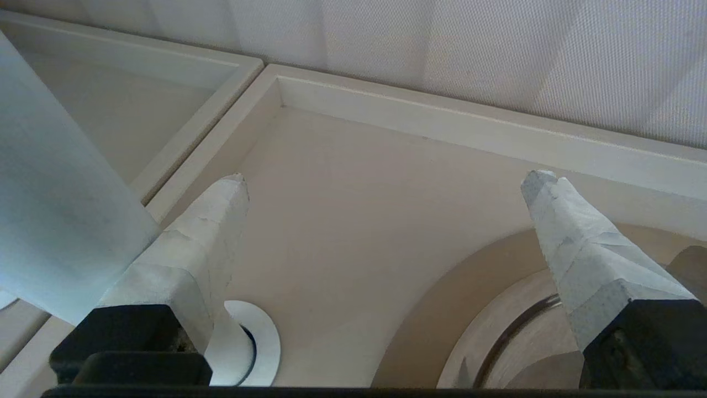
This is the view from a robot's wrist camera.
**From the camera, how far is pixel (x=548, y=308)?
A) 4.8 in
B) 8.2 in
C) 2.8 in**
B)

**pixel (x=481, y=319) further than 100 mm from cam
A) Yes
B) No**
A)

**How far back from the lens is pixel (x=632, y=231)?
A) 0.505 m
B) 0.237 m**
B)

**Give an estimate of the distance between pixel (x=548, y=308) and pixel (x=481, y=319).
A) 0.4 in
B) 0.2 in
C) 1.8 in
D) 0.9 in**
C)

